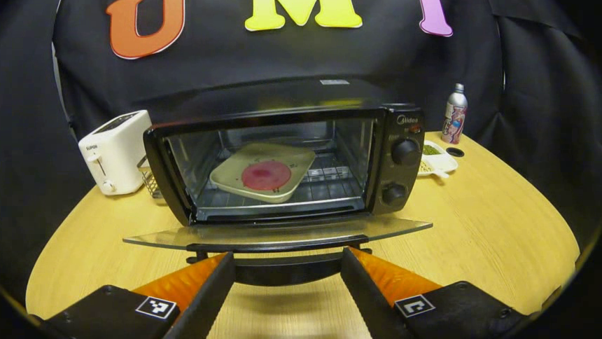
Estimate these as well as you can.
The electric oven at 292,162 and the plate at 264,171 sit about 1.9 inches from each other.
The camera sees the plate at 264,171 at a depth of 13.3 inches.
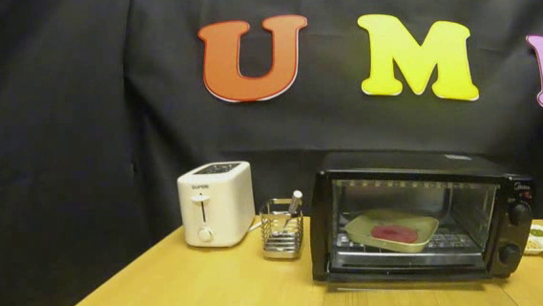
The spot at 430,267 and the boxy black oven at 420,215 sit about 6.2 inches from each other.
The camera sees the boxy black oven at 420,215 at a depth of 19.9 inches.
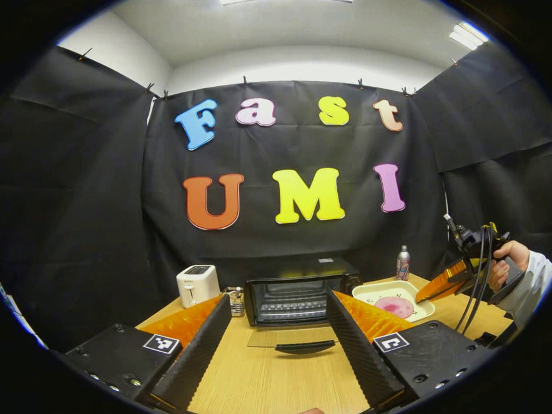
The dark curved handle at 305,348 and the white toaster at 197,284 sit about 16.5 inches from each other.
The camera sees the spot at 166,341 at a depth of 2.4 inches.
